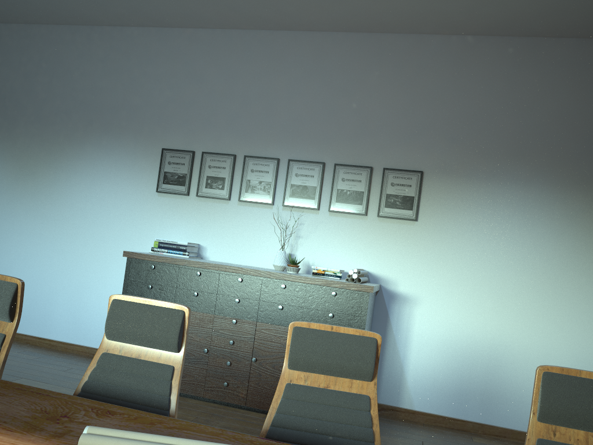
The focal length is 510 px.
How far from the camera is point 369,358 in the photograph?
6.96ft

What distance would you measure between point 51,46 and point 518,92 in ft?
17.0

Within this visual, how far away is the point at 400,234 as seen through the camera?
196 inches

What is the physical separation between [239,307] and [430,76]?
2876 mm

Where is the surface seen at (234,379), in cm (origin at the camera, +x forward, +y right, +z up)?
(452, -54, -118)

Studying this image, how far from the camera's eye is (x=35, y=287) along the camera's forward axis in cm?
589

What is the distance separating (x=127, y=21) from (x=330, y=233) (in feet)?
10.7

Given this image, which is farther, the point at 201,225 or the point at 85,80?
the point at 85,80

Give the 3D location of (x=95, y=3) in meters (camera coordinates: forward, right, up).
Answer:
(5.30, -2.08, 2.51)

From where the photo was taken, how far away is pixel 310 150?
522 centimetres

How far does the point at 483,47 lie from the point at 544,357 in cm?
295

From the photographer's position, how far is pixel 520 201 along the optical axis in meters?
4.74

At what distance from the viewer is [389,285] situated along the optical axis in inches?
196

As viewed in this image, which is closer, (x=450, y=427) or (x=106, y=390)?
(x=106, y=390)

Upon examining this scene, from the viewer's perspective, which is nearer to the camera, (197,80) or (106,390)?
(106,390)

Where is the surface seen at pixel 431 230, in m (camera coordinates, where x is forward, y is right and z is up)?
(4.91, 1.29, 0.15)

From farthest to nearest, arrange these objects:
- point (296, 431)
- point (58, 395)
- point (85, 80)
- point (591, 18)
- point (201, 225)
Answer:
point (85, 80) → point (201, 225) → point (591, 18) → point (296, 431) → point (58, 395)

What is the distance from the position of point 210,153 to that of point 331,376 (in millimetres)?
3780

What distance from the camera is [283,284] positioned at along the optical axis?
14.6 ft

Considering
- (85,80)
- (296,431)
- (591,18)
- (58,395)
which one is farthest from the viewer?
(85,80)

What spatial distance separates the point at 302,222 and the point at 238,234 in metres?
0.69

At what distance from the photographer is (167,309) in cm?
223

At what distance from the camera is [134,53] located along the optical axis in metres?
5.75
